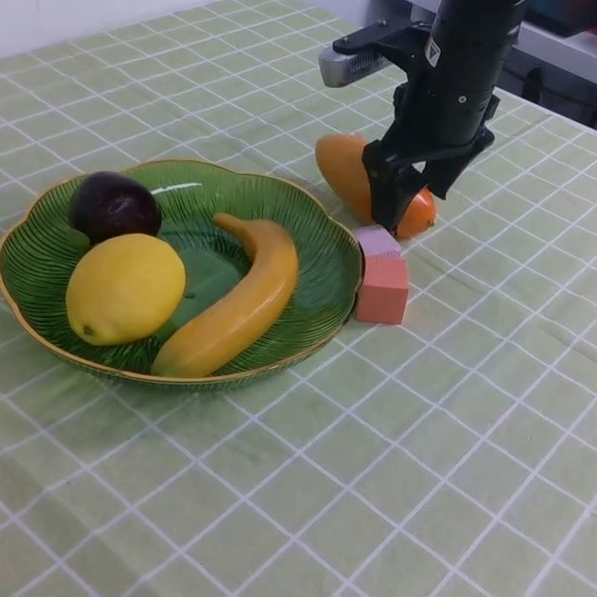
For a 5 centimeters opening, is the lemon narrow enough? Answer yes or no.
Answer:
No
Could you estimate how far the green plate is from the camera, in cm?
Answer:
68
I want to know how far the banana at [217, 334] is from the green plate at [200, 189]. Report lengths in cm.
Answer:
17
